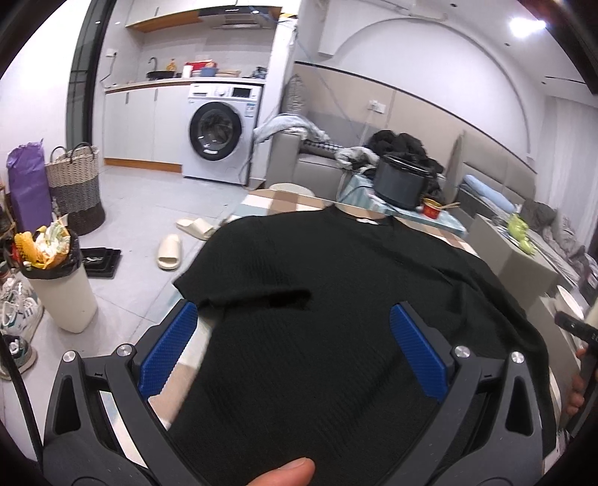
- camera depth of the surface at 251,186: 7 feet
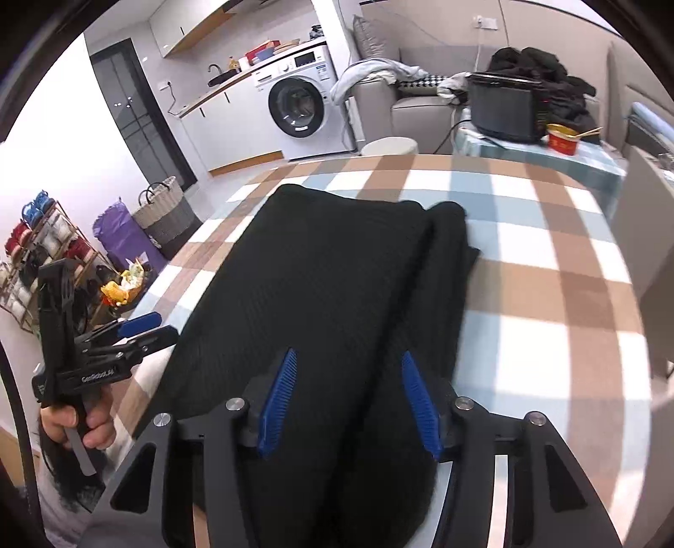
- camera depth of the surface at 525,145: 2 feet
